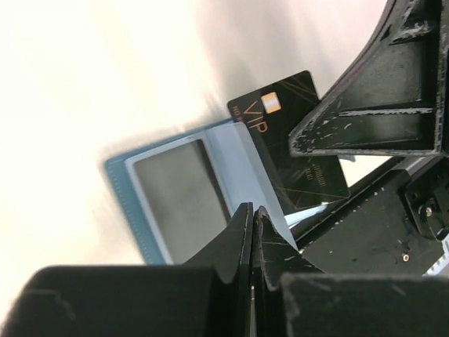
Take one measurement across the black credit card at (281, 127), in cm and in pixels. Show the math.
Real size ≈ 8.1 cm
Opposite edges: (267, 85), (308, 207)
Size in pixels = √((308 − 267)² + (207 − 85)²) = 129 px
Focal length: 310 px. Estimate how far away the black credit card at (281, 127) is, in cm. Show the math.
Distance = focal length × real size / size in pixels = 310 × 8.1 / 129 = 19.5 cm
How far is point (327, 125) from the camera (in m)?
0.177
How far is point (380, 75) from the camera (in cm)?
15.8
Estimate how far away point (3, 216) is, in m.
0.187
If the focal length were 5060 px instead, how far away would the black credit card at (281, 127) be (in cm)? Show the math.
Distance = focal length × real size / size in pixels = 5060 × 8.1 / 129 = 317.7 cm
